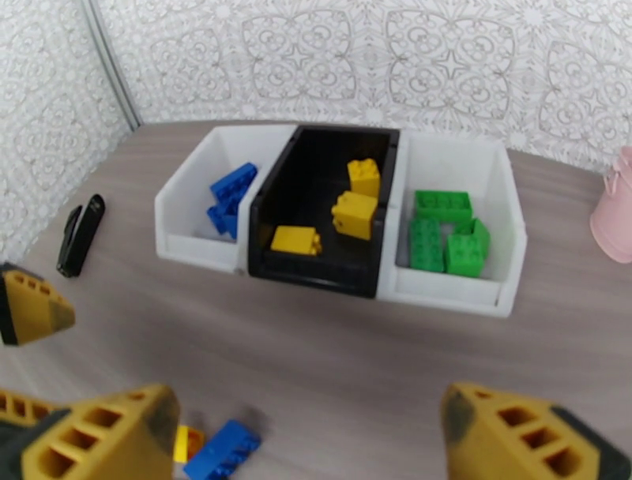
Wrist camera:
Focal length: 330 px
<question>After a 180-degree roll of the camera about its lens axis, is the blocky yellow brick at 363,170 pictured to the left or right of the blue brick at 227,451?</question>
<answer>Left.</answer>
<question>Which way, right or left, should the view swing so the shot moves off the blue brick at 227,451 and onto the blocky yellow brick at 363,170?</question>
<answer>Right.</answer>
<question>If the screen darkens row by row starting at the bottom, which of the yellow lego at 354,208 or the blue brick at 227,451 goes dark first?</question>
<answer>The blue brick.</answer>
